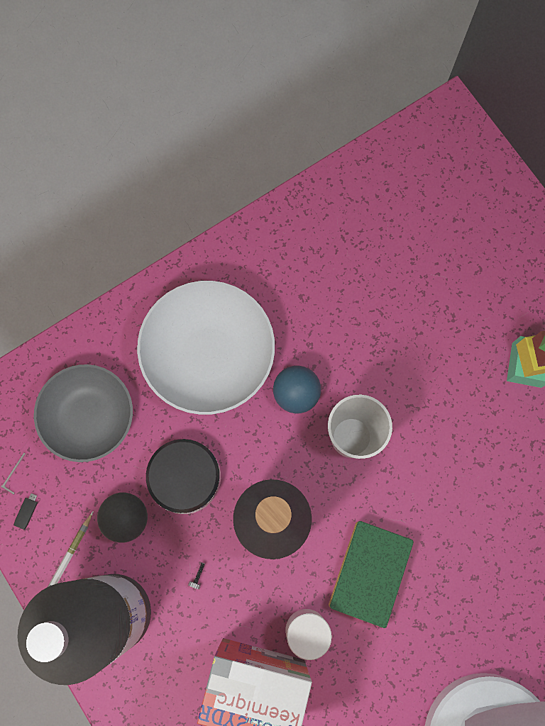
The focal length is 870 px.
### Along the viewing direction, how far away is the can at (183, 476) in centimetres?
99.4 centimeters

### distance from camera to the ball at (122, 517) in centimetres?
96.3 centimeters

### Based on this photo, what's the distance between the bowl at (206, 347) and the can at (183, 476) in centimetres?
16.3 centimeters

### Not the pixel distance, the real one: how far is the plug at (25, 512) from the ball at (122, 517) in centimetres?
13.1 centimeters

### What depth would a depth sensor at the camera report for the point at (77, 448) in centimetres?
102.4 centimeters

